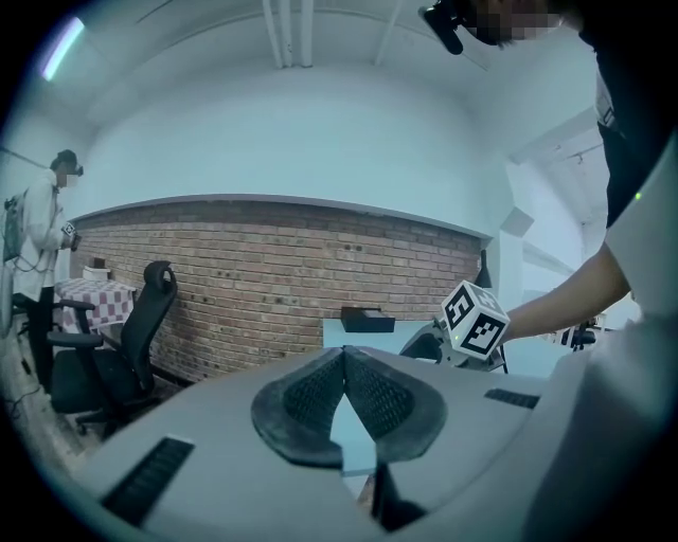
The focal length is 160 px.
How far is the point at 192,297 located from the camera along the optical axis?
847 mm

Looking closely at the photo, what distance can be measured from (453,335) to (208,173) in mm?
1311

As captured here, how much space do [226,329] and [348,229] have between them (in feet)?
3.340

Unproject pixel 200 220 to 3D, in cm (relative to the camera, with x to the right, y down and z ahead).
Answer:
(-93.8, -32.4, 86.2)

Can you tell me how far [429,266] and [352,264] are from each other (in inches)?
21.92

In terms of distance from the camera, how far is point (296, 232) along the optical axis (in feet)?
3.079

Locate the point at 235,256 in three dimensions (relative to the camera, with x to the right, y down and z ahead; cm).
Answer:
(-64.3, -7.3, 89.2)

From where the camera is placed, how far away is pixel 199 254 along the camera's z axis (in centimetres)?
86.0

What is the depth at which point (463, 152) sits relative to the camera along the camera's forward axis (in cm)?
95.0

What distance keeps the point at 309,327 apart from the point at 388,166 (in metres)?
1.103

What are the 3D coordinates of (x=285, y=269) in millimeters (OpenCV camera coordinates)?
(-322, 6, 928)

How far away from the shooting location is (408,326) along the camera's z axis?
888 millimetres

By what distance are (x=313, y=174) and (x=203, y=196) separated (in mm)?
693

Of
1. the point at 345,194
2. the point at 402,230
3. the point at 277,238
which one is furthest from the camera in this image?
the point at 402,230

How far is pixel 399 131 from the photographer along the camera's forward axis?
0.884 meters

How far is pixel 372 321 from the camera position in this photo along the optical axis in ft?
2.488

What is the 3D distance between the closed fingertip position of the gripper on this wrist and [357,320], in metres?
0.672

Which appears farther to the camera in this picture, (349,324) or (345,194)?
(345,194)

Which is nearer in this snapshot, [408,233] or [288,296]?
[288,296]

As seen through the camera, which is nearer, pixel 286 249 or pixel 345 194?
pixel 345 194

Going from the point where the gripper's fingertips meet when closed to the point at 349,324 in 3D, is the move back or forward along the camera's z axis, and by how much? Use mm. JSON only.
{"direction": "forward", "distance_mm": 634}

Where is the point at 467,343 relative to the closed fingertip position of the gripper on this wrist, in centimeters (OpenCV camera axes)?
(15.6, 4.3, 5.2)

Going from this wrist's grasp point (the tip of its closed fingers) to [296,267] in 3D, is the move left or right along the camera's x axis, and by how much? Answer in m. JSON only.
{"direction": "left", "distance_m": 0.267}

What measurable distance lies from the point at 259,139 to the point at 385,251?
1.082m

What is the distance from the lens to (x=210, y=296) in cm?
86.5

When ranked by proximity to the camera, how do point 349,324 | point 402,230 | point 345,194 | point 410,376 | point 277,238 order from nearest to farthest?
point 410,376
point 349,324
point 345,194
point 277,238
point 402,230

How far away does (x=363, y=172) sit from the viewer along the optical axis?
2.791 ft
